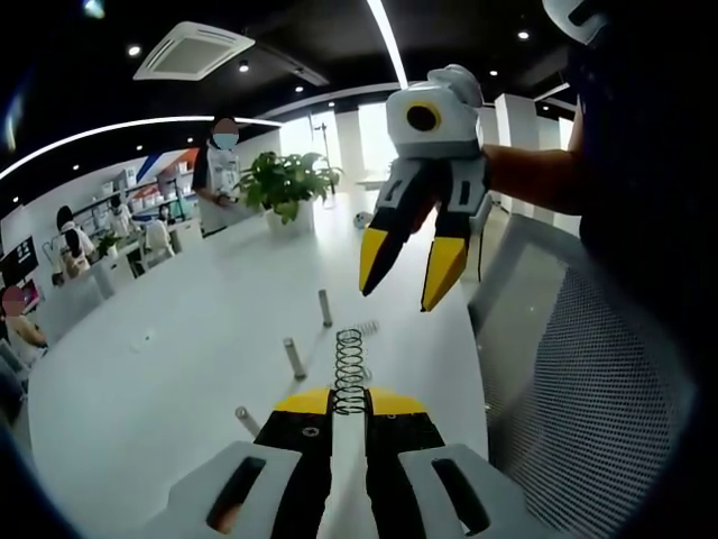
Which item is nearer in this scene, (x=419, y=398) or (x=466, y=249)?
(x=466, y=249)

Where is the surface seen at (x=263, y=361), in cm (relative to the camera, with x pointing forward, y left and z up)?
(29.6, 12.5, -11.3)

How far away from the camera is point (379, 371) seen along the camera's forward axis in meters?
0.265

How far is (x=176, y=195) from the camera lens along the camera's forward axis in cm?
320.1

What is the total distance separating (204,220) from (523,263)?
180.7 centimetres

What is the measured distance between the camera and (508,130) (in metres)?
3.145

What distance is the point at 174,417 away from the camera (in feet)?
0.646

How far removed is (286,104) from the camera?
4.295m

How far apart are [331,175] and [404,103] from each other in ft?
2.569

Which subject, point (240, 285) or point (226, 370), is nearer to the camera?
point (226, 370)

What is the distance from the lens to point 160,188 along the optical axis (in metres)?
2.876

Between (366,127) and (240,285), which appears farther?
(366,127)

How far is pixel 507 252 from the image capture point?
29.3 centimetres

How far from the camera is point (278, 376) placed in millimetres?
270

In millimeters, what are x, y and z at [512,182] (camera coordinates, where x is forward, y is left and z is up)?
(229, -197, 119)

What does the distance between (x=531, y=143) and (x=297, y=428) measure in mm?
5181

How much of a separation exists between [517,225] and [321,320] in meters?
0.333

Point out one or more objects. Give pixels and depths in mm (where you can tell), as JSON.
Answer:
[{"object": "potted plant", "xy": [286, 185], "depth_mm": 749}, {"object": "coil", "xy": [350, 363]}]
